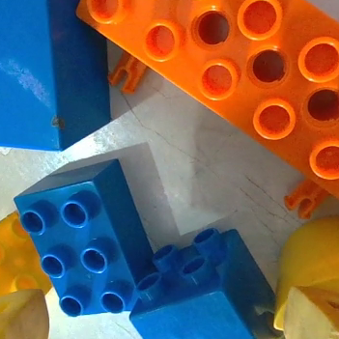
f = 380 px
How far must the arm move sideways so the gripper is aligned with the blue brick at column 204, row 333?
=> It's 0.4 inches to the right.
